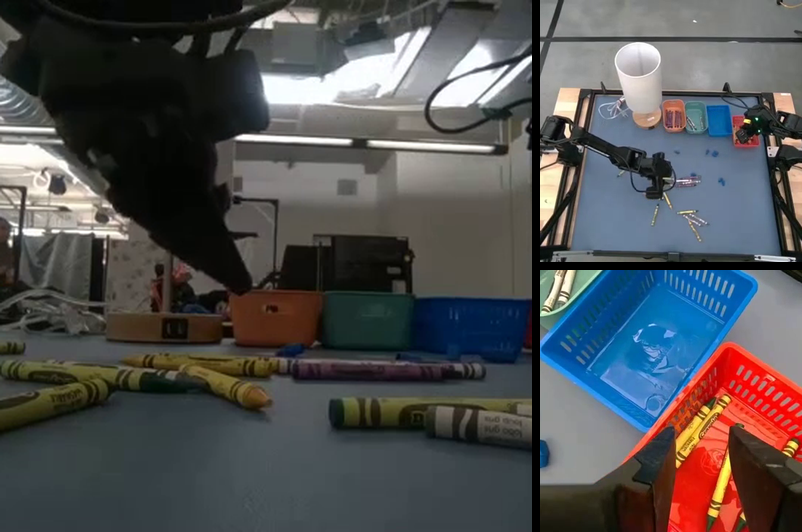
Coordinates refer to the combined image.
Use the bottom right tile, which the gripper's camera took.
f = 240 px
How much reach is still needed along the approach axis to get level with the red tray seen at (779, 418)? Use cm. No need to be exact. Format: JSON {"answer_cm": 9}
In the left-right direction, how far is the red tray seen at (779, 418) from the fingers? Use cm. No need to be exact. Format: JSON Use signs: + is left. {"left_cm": -7}
